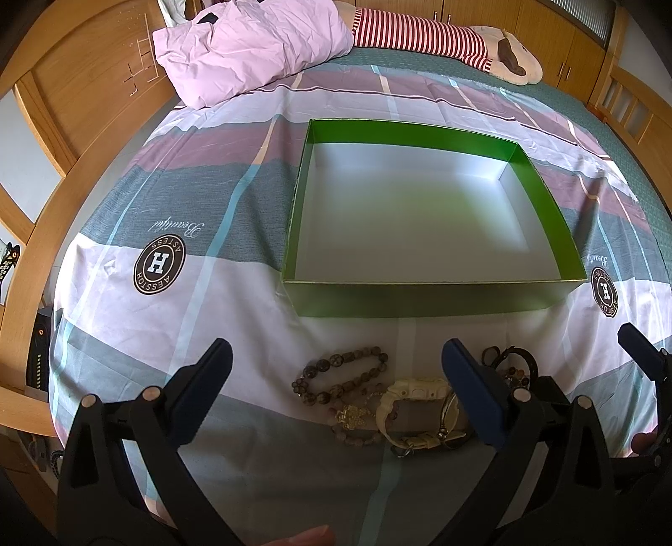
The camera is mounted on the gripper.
**Question:** Next: the surface at <489, 388> or the surface at <177, 211>, which is closer to the camera?
**Answer:** the surface at <489, 388>

**Question:** The surface at <244, 92> or the surface at <397, 239>: which one is farther away from the camera?
**Answer:** the surface at <244, 92>

**Question:** From where the camera sits, does the surface at <492, 229> lie nearer than the surface at <486, 283>? (Y/N)
**Answer:** N

**Question:** What's the camera's distance to the surface at <416, 206>?
**Answer:** 28.7 cm

